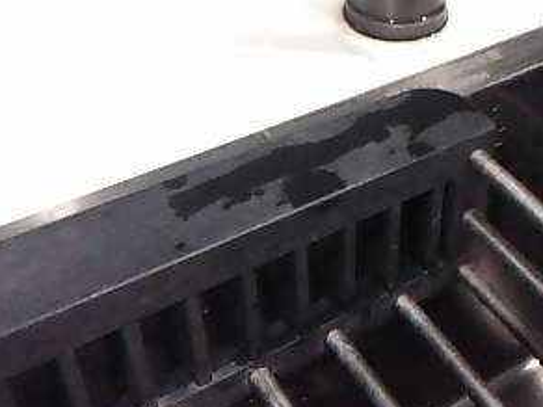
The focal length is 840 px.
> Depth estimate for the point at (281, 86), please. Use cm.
34.8
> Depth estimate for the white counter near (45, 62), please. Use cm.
37.2
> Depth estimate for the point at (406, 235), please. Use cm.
32.8
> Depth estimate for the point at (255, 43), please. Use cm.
37.3
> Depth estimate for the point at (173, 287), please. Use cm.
27.7
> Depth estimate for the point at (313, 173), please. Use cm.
29.5
